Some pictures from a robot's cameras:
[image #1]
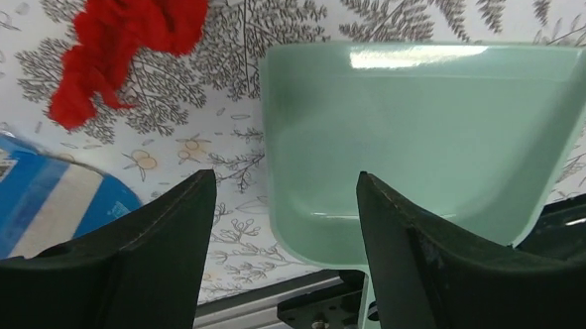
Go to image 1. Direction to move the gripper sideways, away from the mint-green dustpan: left.
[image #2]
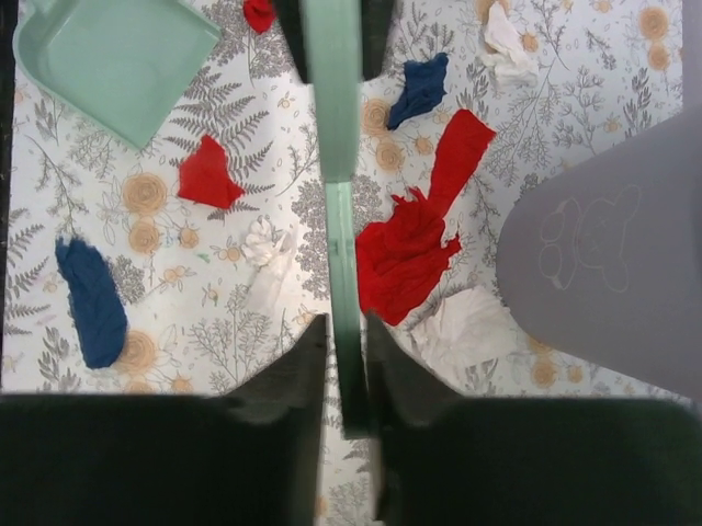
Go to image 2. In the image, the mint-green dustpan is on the left.
